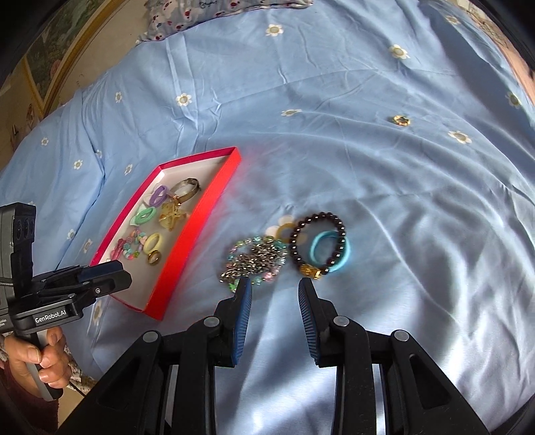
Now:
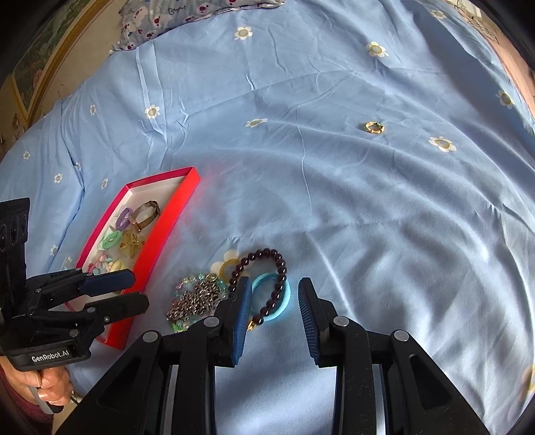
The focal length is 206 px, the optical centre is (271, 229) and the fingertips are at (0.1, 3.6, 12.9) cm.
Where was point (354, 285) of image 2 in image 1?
[403, 239]
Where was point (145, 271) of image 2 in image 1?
[190, 240]
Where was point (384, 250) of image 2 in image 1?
[422, 213]
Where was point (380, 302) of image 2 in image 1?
[425, 251]
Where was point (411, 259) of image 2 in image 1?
[444, 221]
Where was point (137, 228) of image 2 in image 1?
[176, 202]
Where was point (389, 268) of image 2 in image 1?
[428, 226]
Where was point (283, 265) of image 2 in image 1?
[340, 223]
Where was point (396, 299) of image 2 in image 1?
[437, 250]
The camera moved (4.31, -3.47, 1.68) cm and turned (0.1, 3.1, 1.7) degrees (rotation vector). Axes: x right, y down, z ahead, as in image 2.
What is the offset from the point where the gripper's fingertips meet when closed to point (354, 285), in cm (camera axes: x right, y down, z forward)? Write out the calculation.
Same point in image 1: (403, 239)
Lens distortion: noticeable, but triangulation still works here
With the camera's turn undone = (403, 239) rotated by (-0.1, -3.1, -1.7) degrees = (388, 235)
Disparity in y = 235 − 285 = -50 px
Pixels from centre = 235 − 229 = 6 px
Depth = (focal length × move down − pixels from centre × move ahead) ÷ disparity = (206 × (-3.47) − 6 × 1.68) ÷ (-50) = (-714.82 − 10.08) ÷ (-50) = -724.9 ÷ (-50) = 14.5 cm
Right of the camera ≈ 6.4 cm
Down from the camera ≈ 4.3 cm
Offset = (right, down, depth) − fingertips = (6.4, 4.3, 14.5) − (0.1, 3.6, 12.9) = (6.3, 0.7, 1.6) cm
Between the fingers? no
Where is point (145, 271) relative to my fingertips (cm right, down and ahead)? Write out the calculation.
Same point in image 1: (190, 240)
Lens distortion: too large to triangulate
Estimated depth ≈ 20.4 cm
Right of the camera ≈ -14.6 cm
Down from the camera ≈ 4.9 cm
Offset = (right, down, depth) − fingertips = (-14.6, 4.9, 20.4) − (0.1, 3.6, 12.9) = (-14.7, 1.3, 7.5) cm
Between the fingers? no
